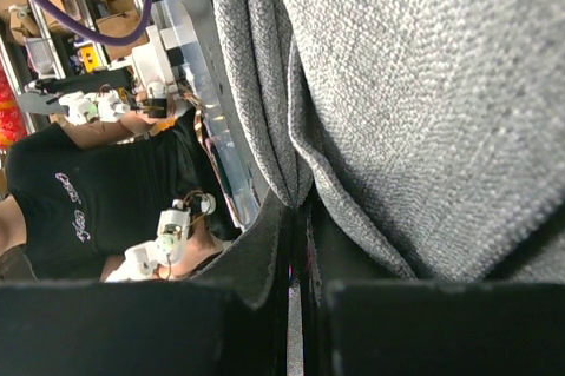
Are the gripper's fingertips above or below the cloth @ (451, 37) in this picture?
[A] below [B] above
[A] below
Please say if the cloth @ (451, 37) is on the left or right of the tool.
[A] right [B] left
[A] right
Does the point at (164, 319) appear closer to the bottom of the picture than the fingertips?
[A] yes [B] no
[A] yes
